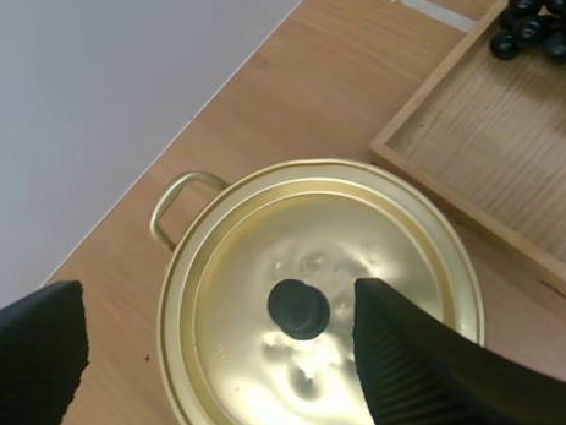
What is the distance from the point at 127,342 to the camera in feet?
1.174

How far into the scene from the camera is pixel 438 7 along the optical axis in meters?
0.370

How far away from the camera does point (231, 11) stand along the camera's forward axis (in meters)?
0.366

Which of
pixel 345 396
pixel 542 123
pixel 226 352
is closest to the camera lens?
pixel 345 396

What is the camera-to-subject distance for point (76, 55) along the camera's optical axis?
29.2 cm

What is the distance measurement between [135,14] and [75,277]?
218 millimetres

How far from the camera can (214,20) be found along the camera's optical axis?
0.359m

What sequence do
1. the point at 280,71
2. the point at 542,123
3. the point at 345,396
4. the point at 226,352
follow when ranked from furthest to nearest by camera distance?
the point at 280,71 → the point at 542,123 → the point at 226,352 → the point at 345,396

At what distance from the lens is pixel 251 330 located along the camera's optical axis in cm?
25.4

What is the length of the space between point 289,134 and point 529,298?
0.201m

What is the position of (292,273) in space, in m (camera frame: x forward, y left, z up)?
(0.256, -0.005, -0.032)

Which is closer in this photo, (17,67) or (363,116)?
(17,67)

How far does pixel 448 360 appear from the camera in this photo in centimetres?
7.3

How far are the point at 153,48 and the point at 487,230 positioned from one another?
0.255 metres

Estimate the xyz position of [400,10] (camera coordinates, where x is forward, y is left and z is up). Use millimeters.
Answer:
(381, -96, 166)

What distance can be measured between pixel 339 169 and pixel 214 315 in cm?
10.7

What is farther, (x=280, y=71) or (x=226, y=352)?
(x=280, y=71)

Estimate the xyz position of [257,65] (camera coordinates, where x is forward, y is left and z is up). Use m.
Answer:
(0.407, 0.023, 0.128)

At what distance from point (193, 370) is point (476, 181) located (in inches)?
8.23

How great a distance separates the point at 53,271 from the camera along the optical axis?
0.398 m

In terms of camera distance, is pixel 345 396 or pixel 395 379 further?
pixel 345 396

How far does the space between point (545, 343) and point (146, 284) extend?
0.272 metres

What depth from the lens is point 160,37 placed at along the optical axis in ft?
1.086
